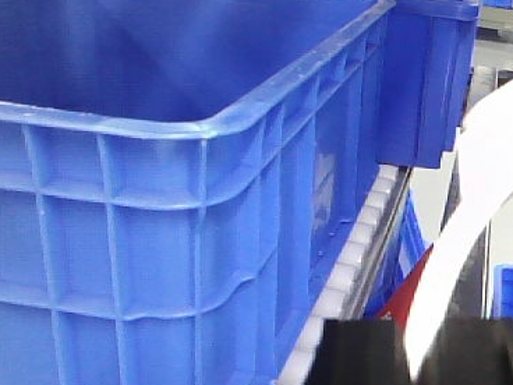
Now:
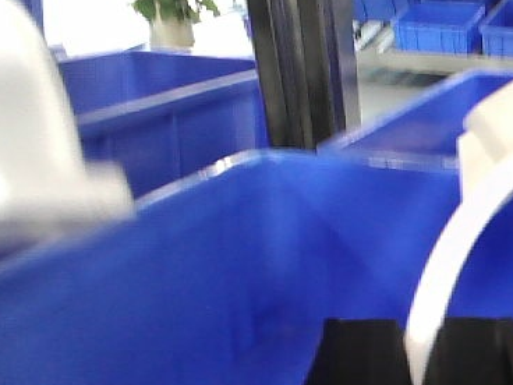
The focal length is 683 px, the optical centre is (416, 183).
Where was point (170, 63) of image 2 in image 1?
out of view
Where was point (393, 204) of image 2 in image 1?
[181, 9]
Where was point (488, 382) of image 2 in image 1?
on the gripper
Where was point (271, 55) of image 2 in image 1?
out of view
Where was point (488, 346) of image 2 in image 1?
on the gripper
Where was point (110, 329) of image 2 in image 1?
out of view
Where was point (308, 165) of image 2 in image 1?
out of view
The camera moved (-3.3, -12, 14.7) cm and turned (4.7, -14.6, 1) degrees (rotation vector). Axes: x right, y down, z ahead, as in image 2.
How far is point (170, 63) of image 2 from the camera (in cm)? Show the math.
Same point in image 1: out of view, so can't triangulate
Depth ≈ 108.6 cm
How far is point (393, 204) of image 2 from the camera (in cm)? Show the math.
Same point in image 1: (181, 9)
Lens distortion: small
With the camera's turn undone = (181, 9) rotated by (-4.7, 14.6, -1) degrees = (364, 78)
Shift in y = 78 − 204 = -126 px
Pixels from centre = 78 − 183 = -105 px
Depth = (focal length × move down − pixels from centre × move ahead) ÷ shift = (683 × (-12) − (-105) × 14.7) ÷ (-126) = (-8196 − (-1543.5)) ÷ (-126) = -6652.5 ÷ (-126) = 52.8 cm
